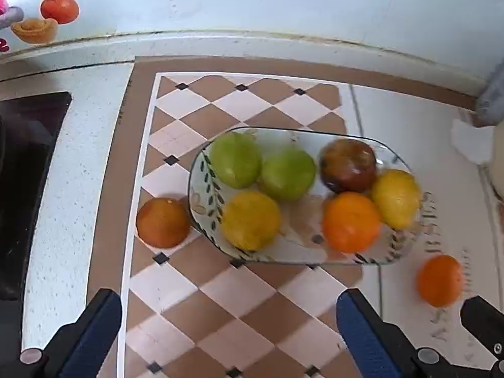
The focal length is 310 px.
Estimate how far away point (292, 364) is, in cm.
29.3
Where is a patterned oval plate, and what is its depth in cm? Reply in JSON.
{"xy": [205, 175], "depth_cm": 34.6}
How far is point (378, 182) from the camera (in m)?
0.31
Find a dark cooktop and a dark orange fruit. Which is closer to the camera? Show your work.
Dark cooktop: pixel (22, 185), depth ≈ 35.5 cm
Dark orange fruit: pixel (163, 223), depth ≈ 29.5 cm
Comparison: 29.5 < 35.5
Closer: dark orange fruit
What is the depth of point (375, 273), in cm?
32.7
